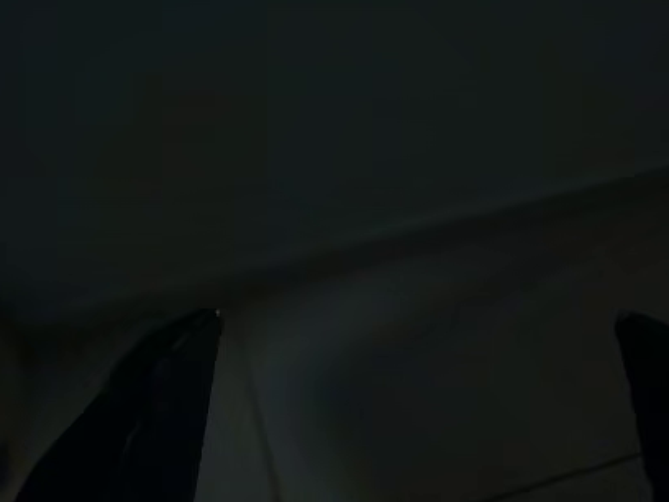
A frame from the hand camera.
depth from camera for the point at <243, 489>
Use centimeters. 62.5 centimeters
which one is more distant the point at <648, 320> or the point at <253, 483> the point at <253, 483>
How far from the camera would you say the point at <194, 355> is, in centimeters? 9.8 centimeters
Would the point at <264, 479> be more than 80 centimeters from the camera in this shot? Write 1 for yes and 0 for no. 0
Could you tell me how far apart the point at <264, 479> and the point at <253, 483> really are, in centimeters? 1.1 centimeters
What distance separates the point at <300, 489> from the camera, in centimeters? 62.5 centimeters
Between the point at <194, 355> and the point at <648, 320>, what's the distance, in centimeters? 7.0 centimeters
